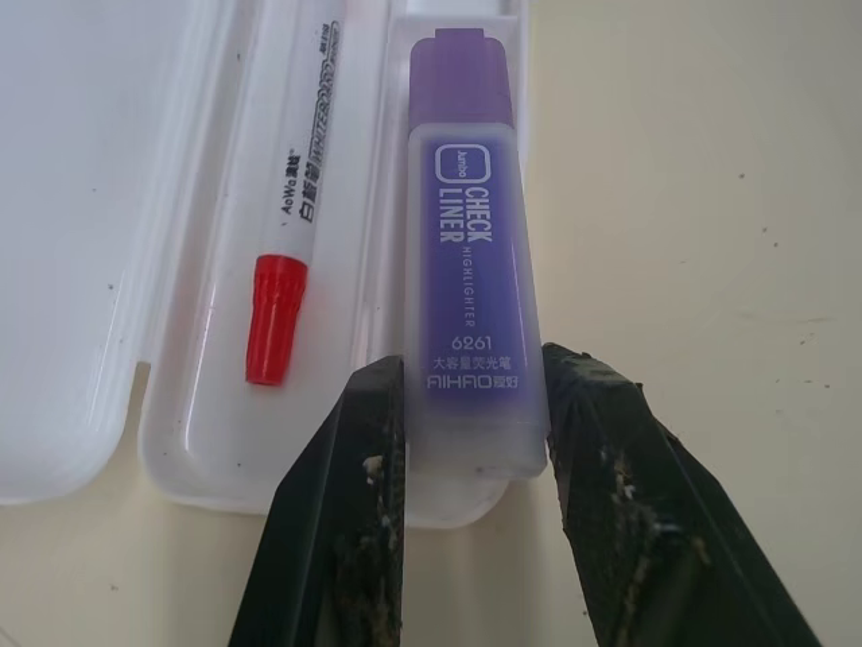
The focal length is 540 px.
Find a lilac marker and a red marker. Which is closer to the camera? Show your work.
Lilac marker: at (477, 403), depth ≈ 9.0 cm
Red marker: at (288, 241), depth ≈ 13.7 cm
Compare the depths: 9.0 < 13.7
Closer: lilac marker
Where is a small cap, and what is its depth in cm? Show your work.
Pixel: (279, 275)
Edges: (262, 385), (283, 256)
Size in the image = √((283 − 262)² + (385 − 256)²) = 131 px
True size ≈ 3.2 cm
Distance = focal length × true size / size in the image = 540 × 3.2 / 131 = 13.2 cm
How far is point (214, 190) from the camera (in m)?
0.14
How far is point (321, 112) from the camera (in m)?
0.15
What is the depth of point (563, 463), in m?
0.09
